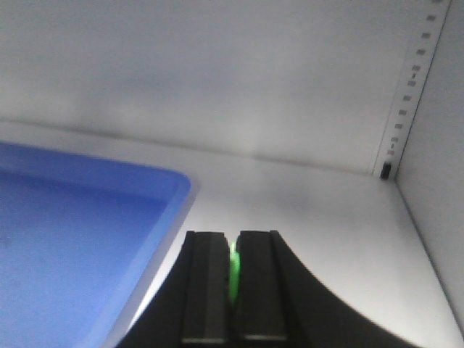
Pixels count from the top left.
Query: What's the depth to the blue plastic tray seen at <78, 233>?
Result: 14.2 in
